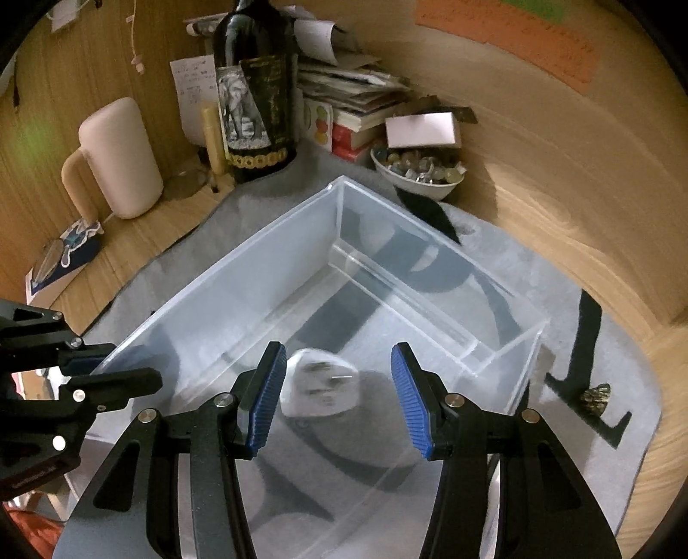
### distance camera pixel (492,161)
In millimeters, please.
255 mm

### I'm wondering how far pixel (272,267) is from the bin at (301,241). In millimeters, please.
26 mm

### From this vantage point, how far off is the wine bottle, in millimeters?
168 mm

